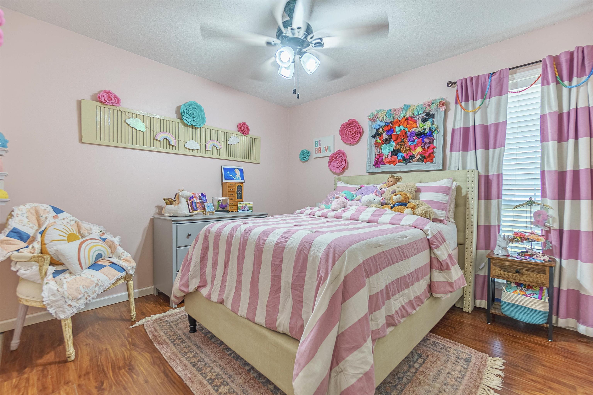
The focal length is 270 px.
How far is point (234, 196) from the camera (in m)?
3.432
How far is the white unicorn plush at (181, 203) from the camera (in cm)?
277.1
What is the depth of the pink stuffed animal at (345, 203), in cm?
264.6
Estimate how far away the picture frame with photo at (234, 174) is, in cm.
350.2
